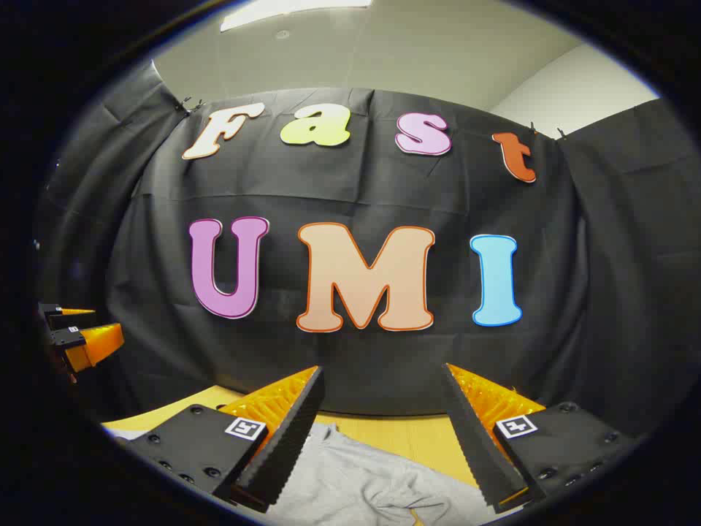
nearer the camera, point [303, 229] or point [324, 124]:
Point [303, 229].
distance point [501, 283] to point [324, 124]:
86.5cm.
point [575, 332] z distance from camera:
50.4cm.
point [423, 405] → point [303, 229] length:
65.0cm.
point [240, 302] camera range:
58.9cm.
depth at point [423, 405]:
52.8cm.
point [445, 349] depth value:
54.1cm.
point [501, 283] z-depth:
58.1cm.
